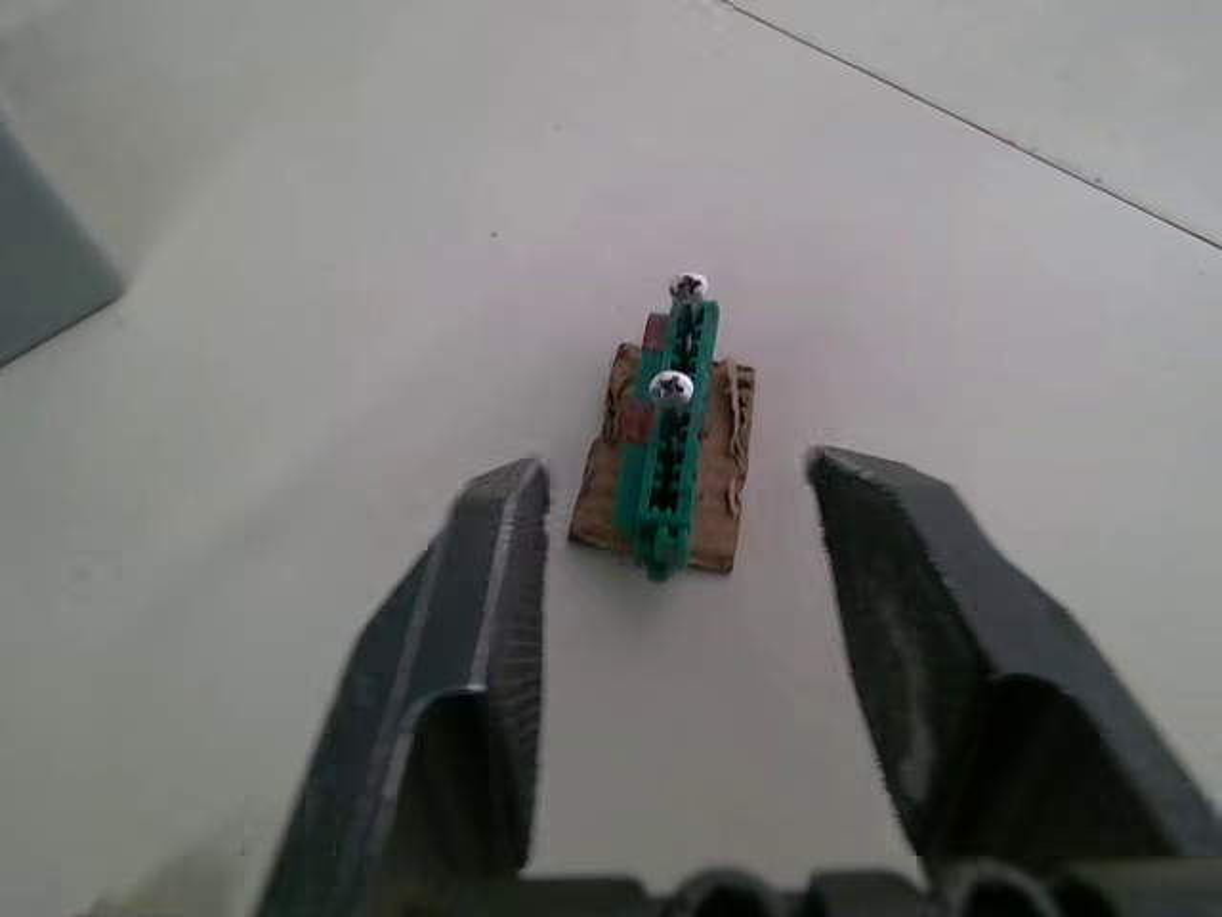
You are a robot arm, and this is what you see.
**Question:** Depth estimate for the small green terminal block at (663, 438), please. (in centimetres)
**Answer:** Somewhere near 12.6cm.

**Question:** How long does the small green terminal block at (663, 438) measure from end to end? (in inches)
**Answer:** Around 2.1in long.

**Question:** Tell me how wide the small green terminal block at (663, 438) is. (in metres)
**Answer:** The small green terminal block at (663, 438): about 0.013m.

